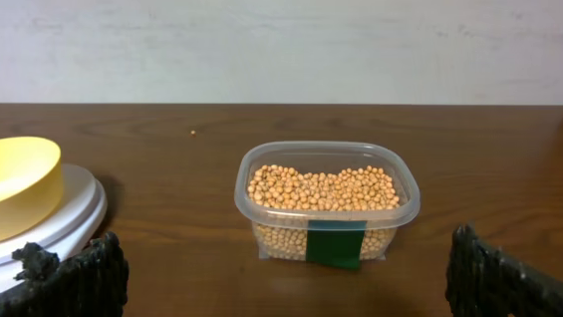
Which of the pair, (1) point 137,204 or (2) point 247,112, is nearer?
(1) point 137,204

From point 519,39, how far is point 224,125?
1.811ft

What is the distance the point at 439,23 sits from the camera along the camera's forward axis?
55.9 centimetres

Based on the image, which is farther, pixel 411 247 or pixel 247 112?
pixel 247 112

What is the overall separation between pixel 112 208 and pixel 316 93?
40.4 centimetres

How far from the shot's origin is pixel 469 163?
45.3 centimetres

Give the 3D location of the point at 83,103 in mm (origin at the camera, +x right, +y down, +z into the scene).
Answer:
(-381, -106, 614)

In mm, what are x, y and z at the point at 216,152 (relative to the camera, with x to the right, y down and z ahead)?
(-93, -10, 465)

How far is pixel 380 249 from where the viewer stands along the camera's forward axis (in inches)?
11.18

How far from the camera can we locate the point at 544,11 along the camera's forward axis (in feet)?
1.817

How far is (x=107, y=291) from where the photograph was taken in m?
0.085

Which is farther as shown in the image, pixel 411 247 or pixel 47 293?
pixel 411 247

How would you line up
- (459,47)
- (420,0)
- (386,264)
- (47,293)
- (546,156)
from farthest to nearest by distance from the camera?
(459,47)
(420,0)
(546,156)
(386,264)
(47,293)

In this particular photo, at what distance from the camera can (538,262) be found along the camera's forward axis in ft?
1.004

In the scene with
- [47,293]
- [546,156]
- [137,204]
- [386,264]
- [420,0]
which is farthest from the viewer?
[420,0]

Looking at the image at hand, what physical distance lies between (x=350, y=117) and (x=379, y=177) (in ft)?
0.920

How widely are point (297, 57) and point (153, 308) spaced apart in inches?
18.09

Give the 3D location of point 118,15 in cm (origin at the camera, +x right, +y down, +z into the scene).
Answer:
(-27.4, -24.0, 53.4)

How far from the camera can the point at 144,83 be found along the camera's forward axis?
596mm

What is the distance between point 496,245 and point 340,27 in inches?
16.07

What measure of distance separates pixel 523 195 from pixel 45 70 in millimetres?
775

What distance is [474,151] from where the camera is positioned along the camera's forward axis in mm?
483

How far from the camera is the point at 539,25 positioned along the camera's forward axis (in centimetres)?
56.6
